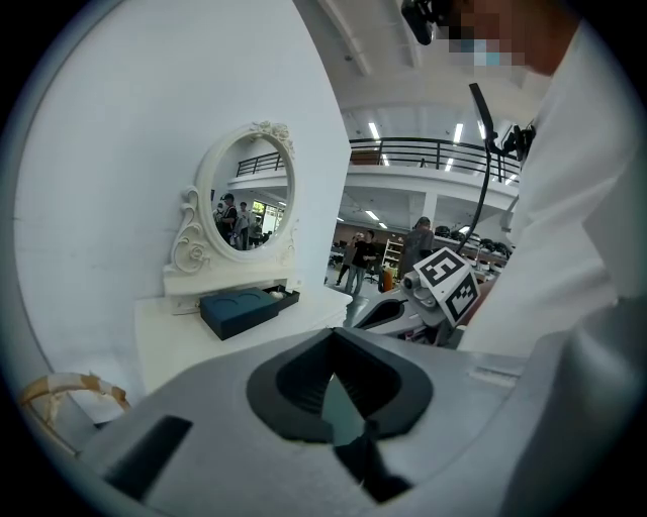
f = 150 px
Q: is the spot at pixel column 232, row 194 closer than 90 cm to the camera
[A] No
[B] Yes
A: [B] Yes
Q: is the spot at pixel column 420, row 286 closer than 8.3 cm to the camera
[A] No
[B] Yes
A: [A] No
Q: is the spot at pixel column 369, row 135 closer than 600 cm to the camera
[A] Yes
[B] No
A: [A] Yes
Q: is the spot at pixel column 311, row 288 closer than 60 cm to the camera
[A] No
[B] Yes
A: [A] No
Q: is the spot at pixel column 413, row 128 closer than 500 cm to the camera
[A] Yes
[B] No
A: [A] Yes
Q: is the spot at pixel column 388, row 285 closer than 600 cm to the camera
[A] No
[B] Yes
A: [B] Yes
